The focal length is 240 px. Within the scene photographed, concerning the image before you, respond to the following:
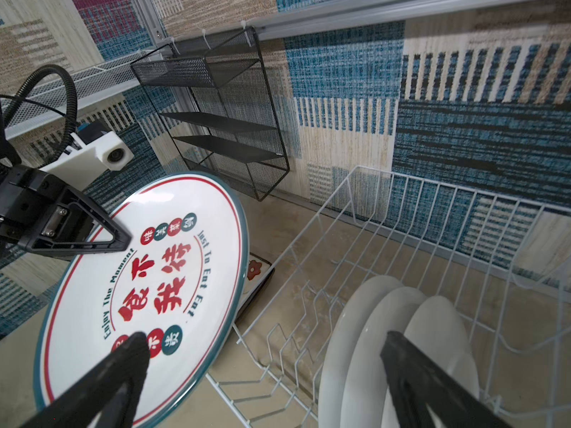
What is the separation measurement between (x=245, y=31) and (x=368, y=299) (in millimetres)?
461

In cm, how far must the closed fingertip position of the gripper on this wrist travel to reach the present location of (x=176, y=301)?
12.5

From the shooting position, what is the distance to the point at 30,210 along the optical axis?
20.3 cm

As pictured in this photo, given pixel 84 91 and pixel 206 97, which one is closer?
pixel 84 91

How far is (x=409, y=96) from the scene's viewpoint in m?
0.399

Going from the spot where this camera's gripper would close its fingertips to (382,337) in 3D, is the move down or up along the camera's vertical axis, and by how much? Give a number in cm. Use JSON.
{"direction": "down", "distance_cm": 5.6}

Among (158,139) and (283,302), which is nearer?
(283,302)

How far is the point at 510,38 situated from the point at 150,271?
461 mm

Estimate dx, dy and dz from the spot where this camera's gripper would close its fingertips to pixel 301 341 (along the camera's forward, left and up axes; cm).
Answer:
(32.0, -3.2, -15.2)

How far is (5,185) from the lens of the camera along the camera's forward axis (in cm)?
19.1

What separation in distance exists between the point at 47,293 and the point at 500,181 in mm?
1061

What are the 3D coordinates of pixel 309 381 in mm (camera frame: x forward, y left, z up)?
(371, -34, -237)

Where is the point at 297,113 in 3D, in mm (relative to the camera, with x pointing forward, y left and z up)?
(551, -25, 213)

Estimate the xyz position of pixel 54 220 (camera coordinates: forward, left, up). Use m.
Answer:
(0.217, 0.226, -0.006)

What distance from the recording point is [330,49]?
425 mm

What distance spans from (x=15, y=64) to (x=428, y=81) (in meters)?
0.812

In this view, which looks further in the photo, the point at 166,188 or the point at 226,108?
the point at 226,108

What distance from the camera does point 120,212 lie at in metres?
0.251

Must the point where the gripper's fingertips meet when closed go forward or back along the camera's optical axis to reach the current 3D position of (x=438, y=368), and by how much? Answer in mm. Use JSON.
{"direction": "back", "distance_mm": 17}

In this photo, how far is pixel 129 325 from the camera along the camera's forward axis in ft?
0.622

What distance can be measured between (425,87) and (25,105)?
779mm

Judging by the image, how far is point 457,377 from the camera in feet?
0.770

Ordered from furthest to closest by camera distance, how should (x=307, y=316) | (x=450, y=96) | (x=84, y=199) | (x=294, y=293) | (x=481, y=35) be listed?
(x=294, y=293), (x=307, y=316), (x=450, y=96), (x=481, y=35), (x=84, y=199)

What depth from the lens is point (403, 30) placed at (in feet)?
1.155

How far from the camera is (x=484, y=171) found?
0.399m

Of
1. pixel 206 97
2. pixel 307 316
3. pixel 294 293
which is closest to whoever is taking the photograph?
pixel 307 316

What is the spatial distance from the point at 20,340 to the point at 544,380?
96.0 cm
